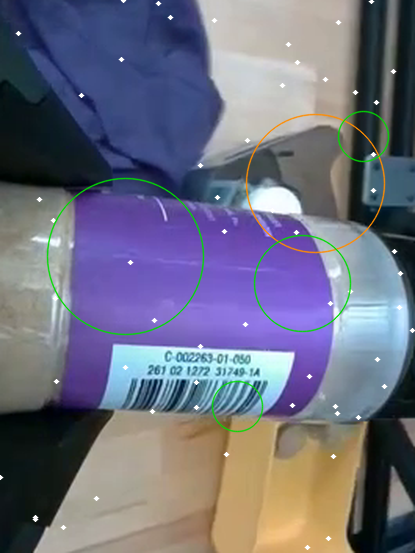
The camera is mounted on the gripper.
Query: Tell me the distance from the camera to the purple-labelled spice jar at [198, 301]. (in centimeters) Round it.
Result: 9 centimetres
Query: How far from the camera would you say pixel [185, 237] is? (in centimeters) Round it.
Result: 9 centimetres
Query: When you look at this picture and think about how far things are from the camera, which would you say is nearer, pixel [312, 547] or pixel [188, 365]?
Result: pixel [188, 365]
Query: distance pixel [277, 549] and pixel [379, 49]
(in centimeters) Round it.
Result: 51 centimetres
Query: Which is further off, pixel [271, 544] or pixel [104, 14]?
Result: pixel [271, 544]
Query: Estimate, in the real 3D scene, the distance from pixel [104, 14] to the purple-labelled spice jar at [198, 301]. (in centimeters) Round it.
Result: 34 centimetres
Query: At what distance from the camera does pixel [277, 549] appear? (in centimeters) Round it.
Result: 54 centimetres
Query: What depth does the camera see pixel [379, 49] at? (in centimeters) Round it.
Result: 49 centimetres
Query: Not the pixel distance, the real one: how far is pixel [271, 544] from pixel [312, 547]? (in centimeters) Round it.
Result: 4 centimetres
